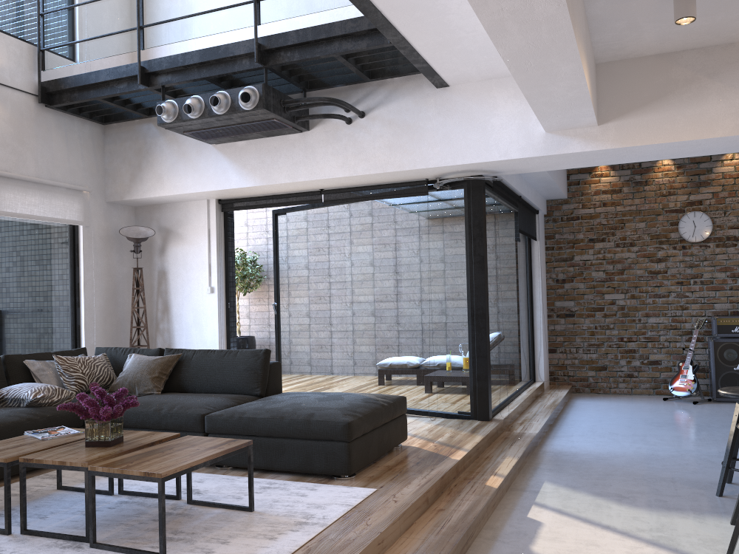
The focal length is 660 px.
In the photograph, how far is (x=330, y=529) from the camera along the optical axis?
9.64 feet

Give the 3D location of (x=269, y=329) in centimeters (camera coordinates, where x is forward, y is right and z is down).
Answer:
(979, -150, 78)

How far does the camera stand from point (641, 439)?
216 inches

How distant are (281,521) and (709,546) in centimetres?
206

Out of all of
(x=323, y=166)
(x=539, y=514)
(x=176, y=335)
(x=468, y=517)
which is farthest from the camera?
(x=176, y=335)

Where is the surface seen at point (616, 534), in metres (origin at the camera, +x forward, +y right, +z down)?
(3.33, 1.27, 1.32)

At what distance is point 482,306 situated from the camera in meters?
5.44

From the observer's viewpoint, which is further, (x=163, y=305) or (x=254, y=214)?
(x=254, y=214)

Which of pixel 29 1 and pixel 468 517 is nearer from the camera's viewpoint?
pixel 468 517

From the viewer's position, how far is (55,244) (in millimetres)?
5913

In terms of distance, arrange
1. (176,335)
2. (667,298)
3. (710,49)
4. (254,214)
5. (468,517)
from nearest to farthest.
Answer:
(468,517)
(710,49)
(176,335)
(667,298)
(254,214)

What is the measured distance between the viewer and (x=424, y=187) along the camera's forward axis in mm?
5624

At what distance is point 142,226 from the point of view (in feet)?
21.3

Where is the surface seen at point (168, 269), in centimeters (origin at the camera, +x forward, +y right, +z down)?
(656, -200, -7)

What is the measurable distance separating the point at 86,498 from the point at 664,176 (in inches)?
282

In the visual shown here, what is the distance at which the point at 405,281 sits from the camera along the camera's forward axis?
19.7ft

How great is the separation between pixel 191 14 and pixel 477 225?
2.81 meters

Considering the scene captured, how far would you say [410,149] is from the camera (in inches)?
204

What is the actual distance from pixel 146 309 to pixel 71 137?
179 cm

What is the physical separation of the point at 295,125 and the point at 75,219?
2.31 meters

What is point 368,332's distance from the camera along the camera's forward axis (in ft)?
20.5

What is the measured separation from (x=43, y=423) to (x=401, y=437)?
7.63ft
